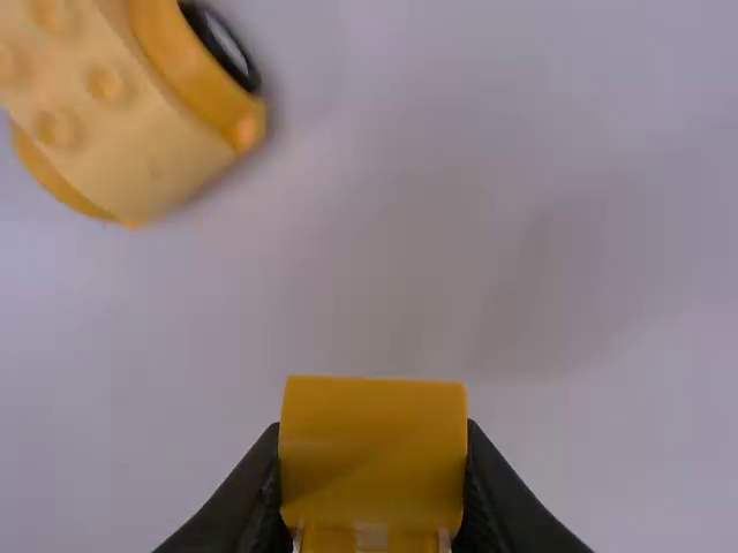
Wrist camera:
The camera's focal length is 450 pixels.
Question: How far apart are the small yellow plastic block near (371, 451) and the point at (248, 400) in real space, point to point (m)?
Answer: 0.102

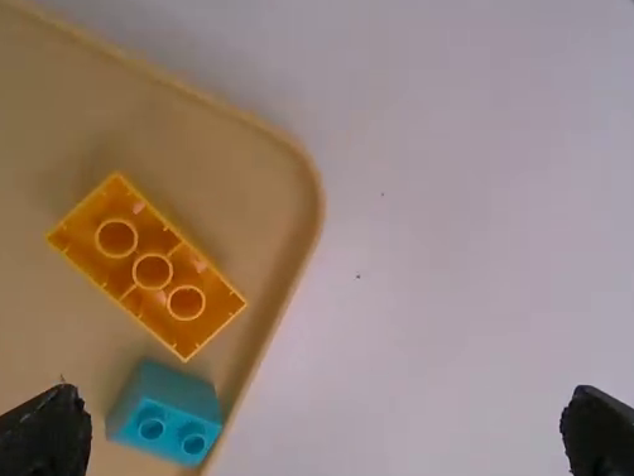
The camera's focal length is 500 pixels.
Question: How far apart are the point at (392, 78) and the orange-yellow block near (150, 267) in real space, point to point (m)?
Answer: 0.120

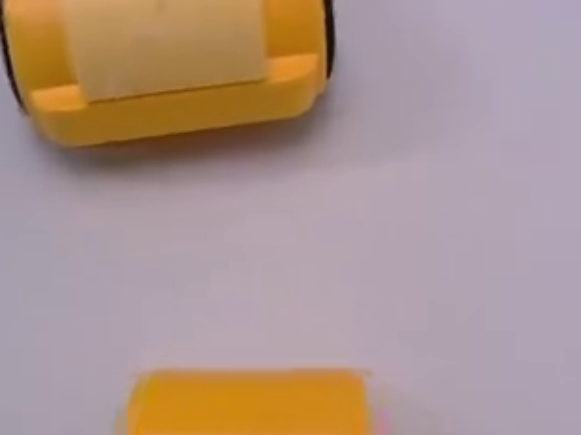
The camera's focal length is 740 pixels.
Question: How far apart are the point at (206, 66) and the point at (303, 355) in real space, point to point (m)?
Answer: 0.051

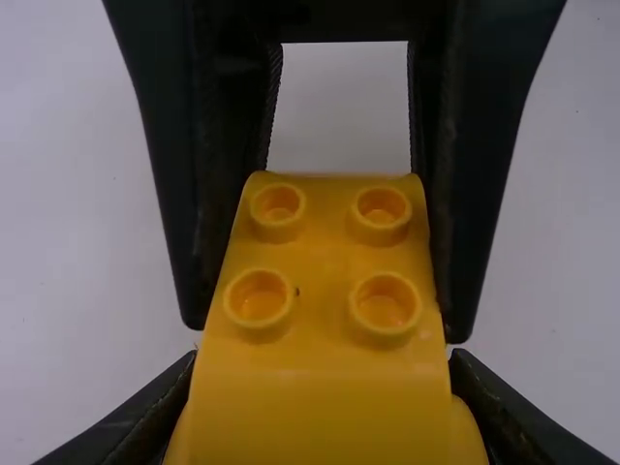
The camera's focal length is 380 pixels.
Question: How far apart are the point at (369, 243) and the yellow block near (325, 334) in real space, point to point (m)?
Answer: 0.019

